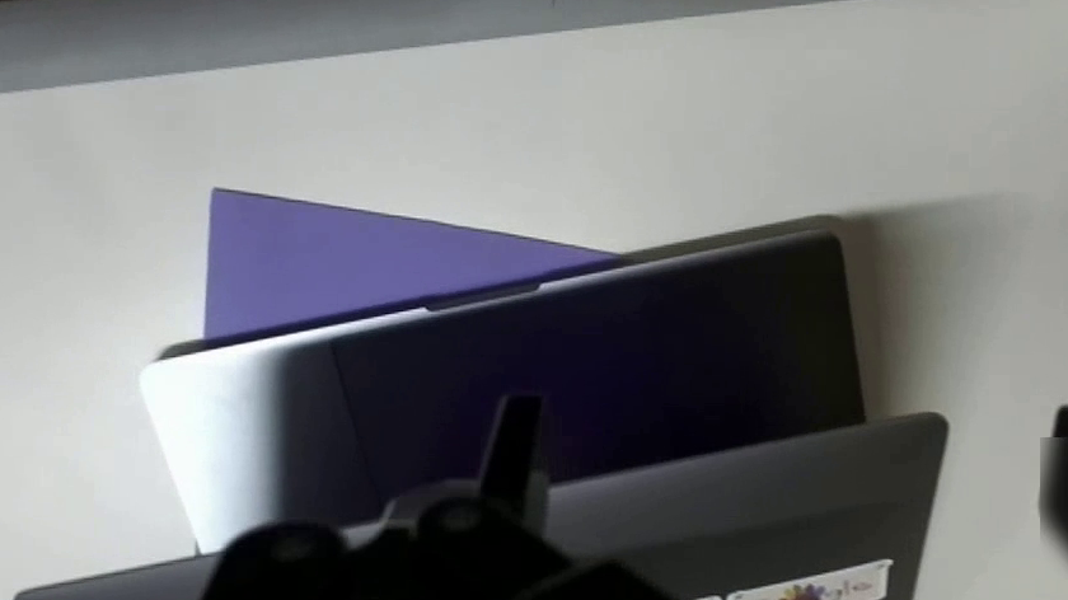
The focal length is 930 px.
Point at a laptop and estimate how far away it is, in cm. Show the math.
Position in the image: (682, 354)
Endpoints: (166, 458), (851, 322)
Span in the image = √((851 - 166)² + (458 - 322)²) = 698 px
Physical span ≈ 30.4 cm
Depth = focal length · physical span / span in the image = 930 · 30.4 / 698 = 40.5 cm
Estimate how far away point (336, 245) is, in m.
0.392
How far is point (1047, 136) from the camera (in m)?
0.393
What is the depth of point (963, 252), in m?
0.406
